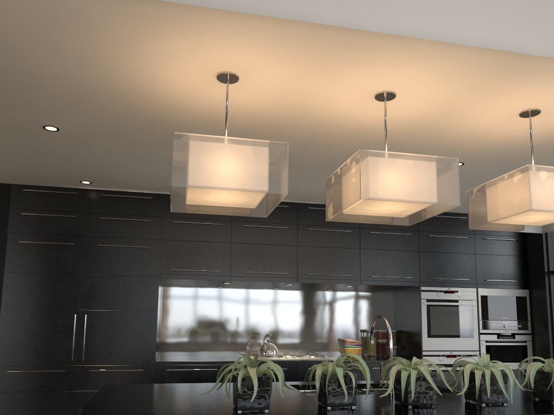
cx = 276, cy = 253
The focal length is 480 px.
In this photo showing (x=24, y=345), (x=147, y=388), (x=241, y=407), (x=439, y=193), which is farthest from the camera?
(x=24, y=345)

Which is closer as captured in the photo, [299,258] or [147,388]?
[147,388]

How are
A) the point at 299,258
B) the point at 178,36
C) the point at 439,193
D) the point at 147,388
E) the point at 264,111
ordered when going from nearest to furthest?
1. the point at 178,36
2. the point at 439,193
3. the point at 147,388
4. the point at 264,111
5. the point at 299,258

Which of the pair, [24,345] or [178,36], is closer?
[178,36]

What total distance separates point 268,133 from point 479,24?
149 centimetres

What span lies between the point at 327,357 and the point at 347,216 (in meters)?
2.70

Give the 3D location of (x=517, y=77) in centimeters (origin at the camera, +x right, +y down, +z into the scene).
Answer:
(126, -93, 251)

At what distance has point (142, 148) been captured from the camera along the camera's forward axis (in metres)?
3.65

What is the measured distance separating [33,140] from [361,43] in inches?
99.4

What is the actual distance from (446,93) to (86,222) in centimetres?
354

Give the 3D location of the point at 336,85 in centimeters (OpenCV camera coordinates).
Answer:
(33, -92, 262)

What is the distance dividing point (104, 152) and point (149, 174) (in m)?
0.61

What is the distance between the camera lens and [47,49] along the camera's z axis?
2306 millimetres

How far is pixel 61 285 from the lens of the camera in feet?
15.1

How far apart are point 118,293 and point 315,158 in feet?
7.77

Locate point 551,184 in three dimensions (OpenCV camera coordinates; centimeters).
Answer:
(147, -37, 256)

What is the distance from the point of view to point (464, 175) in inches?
166

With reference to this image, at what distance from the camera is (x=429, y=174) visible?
2.42 m

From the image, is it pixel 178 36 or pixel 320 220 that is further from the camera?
pixel 320 220

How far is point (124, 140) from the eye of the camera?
348cm

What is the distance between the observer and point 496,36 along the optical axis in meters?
2.27

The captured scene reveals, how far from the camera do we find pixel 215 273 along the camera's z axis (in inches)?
194

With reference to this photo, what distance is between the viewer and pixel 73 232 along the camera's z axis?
4.69 meters
